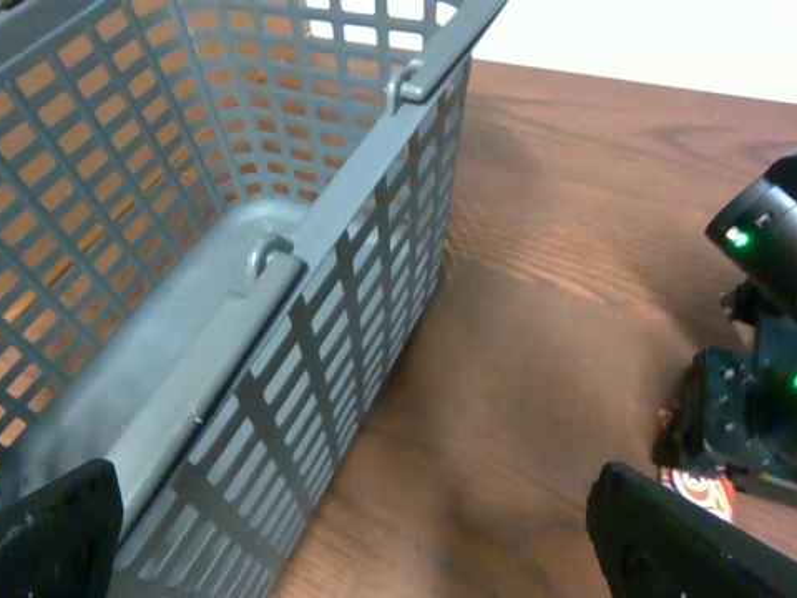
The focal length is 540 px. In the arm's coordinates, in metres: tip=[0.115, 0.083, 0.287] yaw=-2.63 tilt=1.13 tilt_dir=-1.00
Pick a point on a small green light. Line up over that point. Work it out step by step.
Small green light: at (736, 235)
Spot straight below the gripper: below the picture
Offset right in the picture ≈ 0.166 m
Offset up in the picture ≈ 0.142 m
Picture right, in the arm's axes = (cos(yaw), sin(yaw)) = (cos(-2.63), sin(-2.63)) = (-0.872, -0.490)
Picture up, in the arm's axes = (-sin(yaw), cos(yaw)) = (0.490, -0.872)
Move = offset right × picture right + offset up × picture up = 0.166 × (-0.872, -0.490) + 0.142 × (0.490, -0.872) = (-0.075, -0.205) m
Goal = tip + move = (0.115, 0.083) + (-0.075, -0.205) = (0.040, -0.122) m
Distance to move = √((-0.075)² + (-0.205)²) = 0.218 m
Lined up before the move (within 0.02 m)? 0.218 ≥ 0.02, so no
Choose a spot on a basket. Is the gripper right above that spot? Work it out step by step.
Basket: at (135, 183)
Spot straight below the gripper: below the picture
Offset right in the picture ≈ -0.195 m
Offset up in the picture ≈ 0.308 m
Picture right, in the arm's axes = (cos(yaw), sin(yaw)) = (cos(-2.63), sin(-2.63)) = (-0.872, -0.490)
Picture up, in the arm's axes = (-sin(yaw), cos(yaw)) = (0.490, -0.872)
Move = offset right × picture right + offset up × picture up = -0.195 × (-0.872, -0.490) + 0.308 × (0.490, -0.872) = (0.321, -0.173) m
Goal = tip + move = (0.115, 0.083) + (0.321, -0.173) = (0.436, -0.090) m
Distance to move = √(0.321² + (-0.173)²) = 0.365 m
Lined up (within 0.02 m)? 0.365 ≥ 0.02, so no
